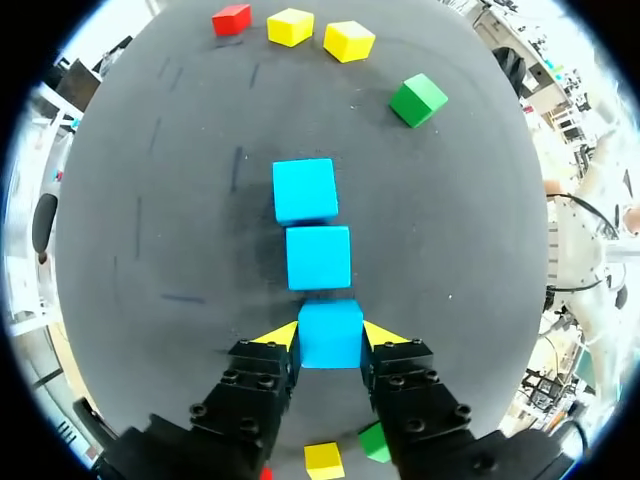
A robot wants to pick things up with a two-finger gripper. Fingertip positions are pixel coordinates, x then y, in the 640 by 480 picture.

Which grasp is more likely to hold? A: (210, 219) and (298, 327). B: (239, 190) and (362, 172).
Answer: B

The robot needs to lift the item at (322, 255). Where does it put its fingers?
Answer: [[264, 236], [355, 219]]

